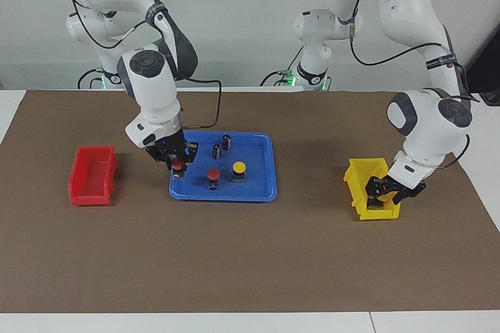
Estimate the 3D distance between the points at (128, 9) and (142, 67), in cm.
25.0
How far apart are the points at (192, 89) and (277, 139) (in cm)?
40.2
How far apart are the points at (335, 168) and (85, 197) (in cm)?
79.7
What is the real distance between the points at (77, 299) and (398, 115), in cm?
91.0
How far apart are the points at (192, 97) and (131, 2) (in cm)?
53.0
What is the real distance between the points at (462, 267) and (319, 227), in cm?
39.7
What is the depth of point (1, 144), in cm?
107.0
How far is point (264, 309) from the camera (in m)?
0.787
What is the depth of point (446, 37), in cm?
72.8
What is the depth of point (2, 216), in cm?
92.0
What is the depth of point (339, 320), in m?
0.774
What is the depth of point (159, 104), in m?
0.631
